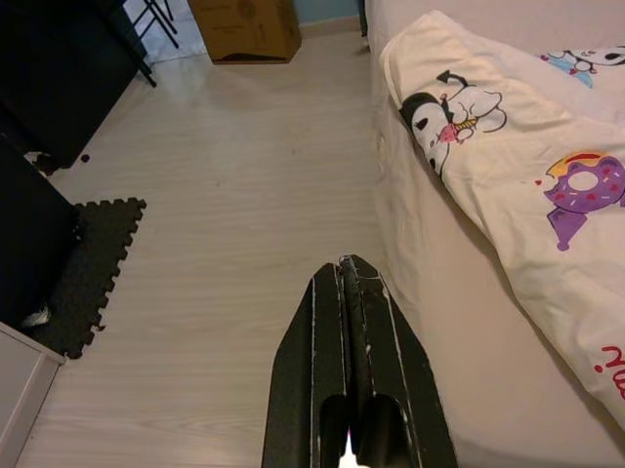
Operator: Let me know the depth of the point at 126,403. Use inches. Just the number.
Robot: 36.0
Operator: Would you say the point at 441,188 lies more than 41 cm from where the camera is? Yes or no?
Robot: yes
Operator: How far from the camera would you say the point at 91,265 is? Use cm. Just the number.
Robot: 117.3
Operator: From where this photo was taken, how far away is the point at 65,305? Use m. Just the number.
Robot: 1.094
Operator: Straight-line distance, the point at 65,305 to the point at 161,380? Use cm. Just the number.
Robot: 39.6
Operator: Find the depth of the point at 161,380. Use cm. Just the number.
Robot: 93.0
